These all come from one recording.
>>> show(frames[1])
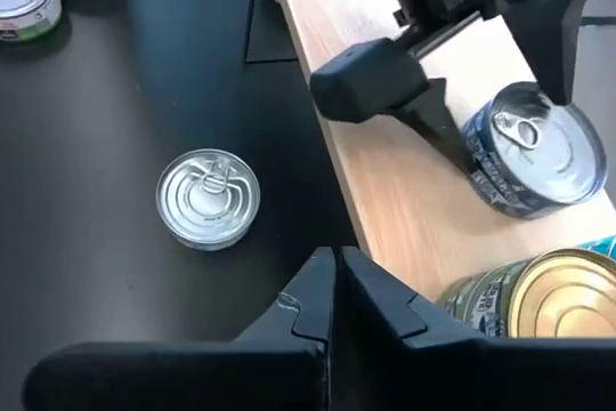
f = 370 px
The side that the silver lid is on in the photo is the right.
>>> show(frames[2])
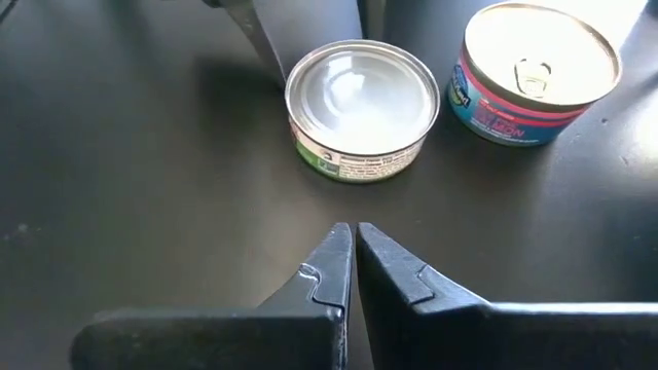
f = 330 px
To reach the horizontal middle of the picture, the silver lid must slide left.
